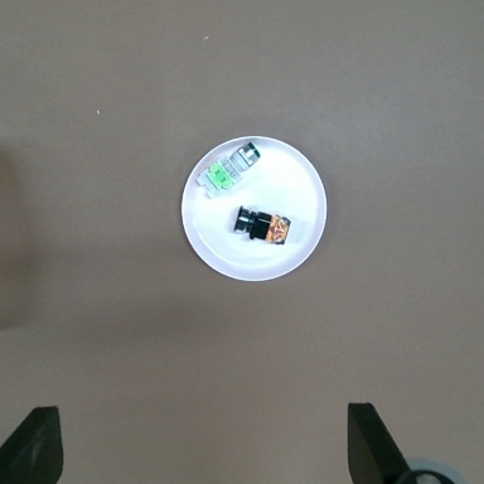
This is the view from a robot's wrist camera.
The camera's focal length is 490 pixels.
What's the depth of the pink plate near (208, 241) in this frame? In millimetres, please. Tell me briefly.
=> The distance from the camera to the pink plate near (208, 241) is 643 millimetres.
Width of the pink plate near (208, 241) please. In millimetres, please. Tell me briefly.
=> Width-wise, the pink plate near (208, 241) comes in at 186 millimetres.
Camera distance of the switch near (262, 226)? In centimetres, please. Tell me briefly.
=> Along the camera's viewing axis, the switch near (262, 226) is 61.7 centimetres out.
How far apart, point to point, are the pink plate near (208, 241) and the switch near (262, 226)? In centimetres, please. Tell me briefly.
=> The straight-line distance between the pink plate near (208, 241) and the switch near (262, 226) is 7.7 centimetres.
